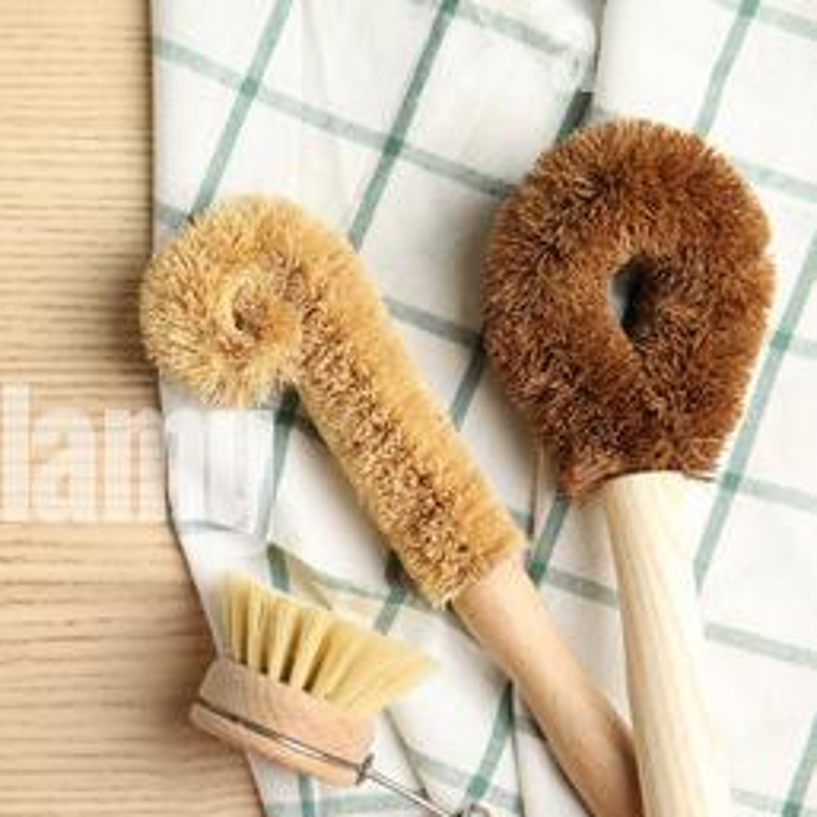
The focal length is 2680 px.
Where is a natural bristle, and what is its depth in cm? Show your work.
Pixel: (338, 367)
Edges: (189, 230), (497, 564)
Size in pixels = √((497 - 189)² + (564 - 230)²) = 454 px
Real size ≈ 12.1 cm
Depth = focal length · real size / size in pixels = 2680 · 12.1 / 454 = 71.4 cm
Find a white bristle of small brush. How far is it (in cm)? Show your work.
Pixel: (316, 650)
Edges: (224, 611), (408, 688)
Size in pixels = √((408 - 224)² + (688 - 611)²) = 199 px
Real size ≈ 5.2 cm
Depth = focal length · real size / size in pixels = 2680 · 5.2 / 199 = 70.0 cm
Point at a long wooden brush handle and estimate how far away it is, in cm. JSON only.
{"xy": [672, 723], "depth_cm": 69.9}
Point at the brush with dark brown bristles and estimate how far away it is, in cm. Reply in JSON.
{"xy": [640, 433], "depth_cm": 70.8}
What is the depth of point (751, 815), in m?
0.729
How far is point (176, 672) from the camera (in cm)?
72.9
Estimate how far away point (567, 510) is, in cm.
73.7
